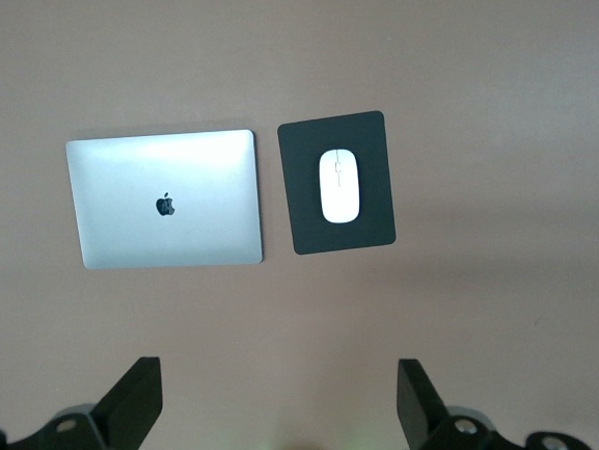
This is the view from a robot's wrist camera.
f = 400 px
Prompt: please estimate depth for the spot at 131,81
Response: The spot at 131,81 sits about 0.628 meters away.

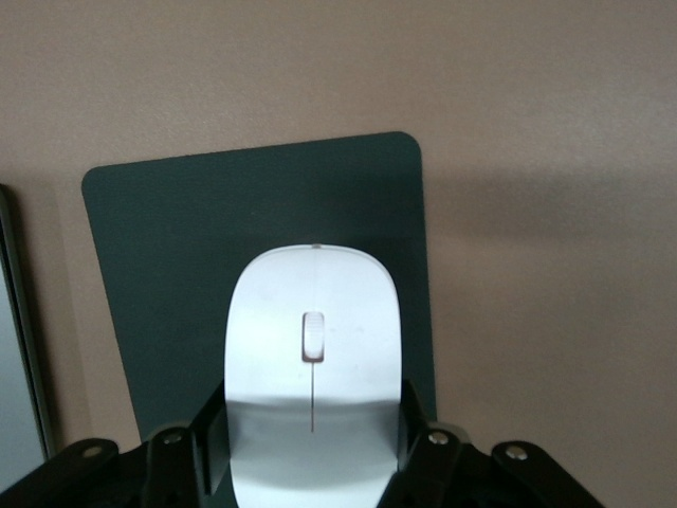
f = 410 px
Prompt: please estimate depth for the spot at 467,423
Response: The spot at 467,423 sits about 0.214 meters away.

